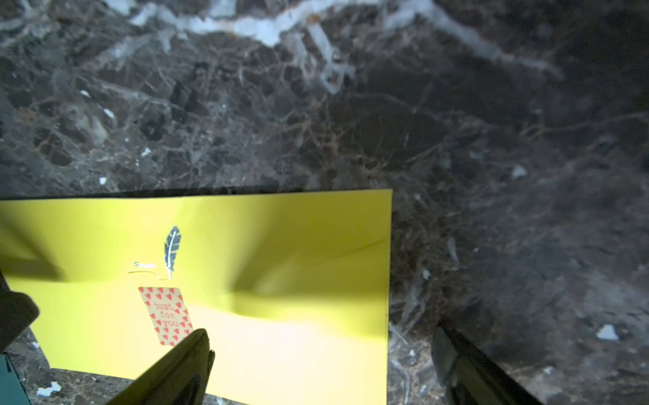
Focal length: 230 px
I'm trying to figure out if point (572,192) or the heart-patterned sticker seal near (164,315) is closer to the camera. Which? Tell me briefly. That would be point (572,192).
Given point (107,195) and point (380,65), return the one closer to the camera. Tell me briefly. Point (380,65) is nearer the lens.
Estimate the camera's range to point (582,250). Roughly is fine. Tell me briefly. It's about 78mm away.
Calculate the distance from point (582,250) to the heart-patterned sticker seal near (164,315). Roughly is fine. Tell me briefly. They're about 181mm apart.
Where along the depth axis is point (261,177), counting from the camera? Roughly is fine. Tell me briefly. Maybe 90mm.
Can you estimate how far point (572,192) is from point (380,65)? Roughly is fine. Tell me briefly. Just about 73mm.
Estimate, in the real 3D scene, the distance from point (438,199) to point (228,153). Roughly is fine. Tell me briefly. Somewhere around 81mm.
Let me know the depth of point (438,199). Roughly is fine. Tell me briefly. It's about 81mm away.
